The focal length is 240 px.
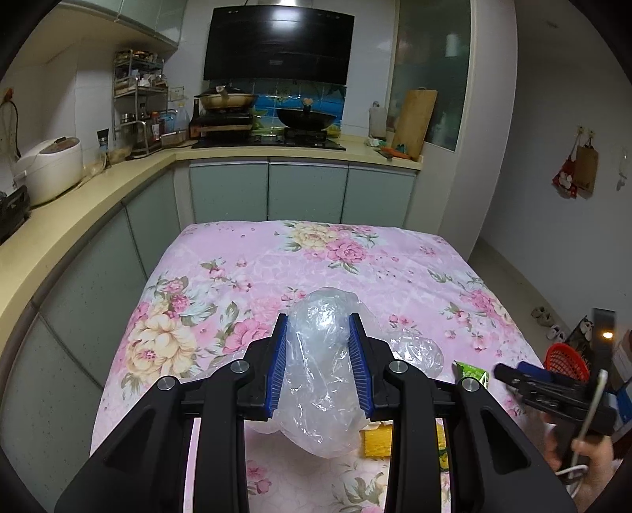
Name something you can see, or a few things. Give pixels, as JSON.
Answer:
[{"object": "clear plastic bag", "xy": [319, 371]}]

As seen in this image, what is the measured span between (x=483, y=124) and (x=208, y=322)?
1.179m

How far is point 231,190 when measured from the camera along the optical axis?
1.017m

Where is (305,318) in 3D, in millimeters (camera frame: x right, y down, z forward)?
(-6, 30, 127)

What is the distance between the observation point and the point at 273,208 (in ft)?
3.629

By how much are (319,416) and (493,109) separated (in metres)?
1.228

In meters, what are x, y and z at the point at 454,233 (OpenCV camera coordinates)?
(0.675, -0.141, 1.049)

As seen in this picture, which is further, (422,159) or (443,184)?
(422,159)

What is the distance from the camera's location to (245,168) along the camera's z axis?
97.4 cm

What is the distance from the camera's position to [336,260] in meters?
0.448

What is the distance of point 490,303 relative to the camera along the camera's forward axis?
0.387m

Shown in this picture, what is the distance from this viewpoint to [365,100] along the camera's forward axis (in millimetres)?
1332

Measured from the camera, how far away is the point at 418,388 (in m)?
0.062

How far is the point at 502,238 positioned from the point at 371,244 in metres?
2.218

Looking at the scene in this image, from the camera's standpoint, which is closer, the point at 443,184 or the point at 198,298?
the point at 198,298

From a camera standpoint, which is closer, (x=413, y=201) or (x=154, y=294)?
(x=154, y=294)

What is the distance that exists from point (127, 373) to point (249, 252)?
291 millimetres

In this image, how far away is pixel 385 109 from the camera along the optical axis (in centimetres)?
134.2
